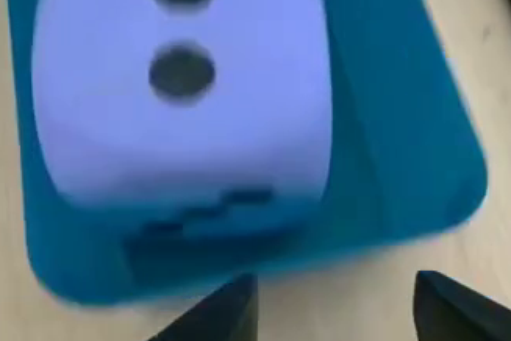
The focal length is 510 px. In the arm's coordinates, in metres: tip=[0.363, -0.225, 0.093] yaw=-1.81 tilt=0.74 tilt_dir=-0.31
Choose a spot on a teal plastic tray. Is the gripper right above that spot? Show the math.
Teal plastic tray: pixel (410, 175)
Going straight down, the gripper lands at: (300, 337)
Offset right in the image ≈ 0.038 m
Offset up in the image ≈ 0.054 m
Image right, in the arm's axes = (cos(yaw), sin(yaw)) = (cos(-1.81), sin(-1.81)) = (-0.237, -0.972)
Image up, in the arm's axes = (-sin(yaw), cos(yaw)) = (0.972, -0.237)
Move = offset right * image right + offset up * image up = 0.038 * (-0.237, -0.972) + 0.054 * (0.972, -0.237) = (0.043, -0.050) m
Target = tip + move = (0.363, -0.225) + (0.043, -0.050) = (0.406, -0.275) m
Length of the move = sqrt(0.043^2 + (-0.050)^2) = 0.066 m
Lined up (within 0.02 m)? 0.066 >= 0.02, so no
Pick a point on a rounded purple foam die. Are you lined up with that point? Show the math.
Rounded purple foam die: pixel (183, 63)
Going straight down, the gripper lands at: (300, 337)
Offset right in the image ≈ -0.036 m
Offset up in the image ≈ 0.056 m
Image right, in the arm's axes = (cos(yaw), sin(yaw)) = (cos(-1.81), sin(-1.81)) = (-0.237, -0.972)
Image up, in the arm's axes = (-sin(yaw), cos(yaw)) = (0.972, -0.237)
Move = offset right * image right + offset up * image up = -0.036 * (-0.237, -0.972) + 0.056 * (0.972, -0.237) = (0.063, 0.022) m
Target = tip + move = (0.363, -0.225) + (0.063, 0.022) = (0.426, -0.203) m
Length of the move = sqrt(0.063^2 + 0.022^2) = 0.067 m
Lined up (within 0.02 m)? 0.067 >= 0.02, so no
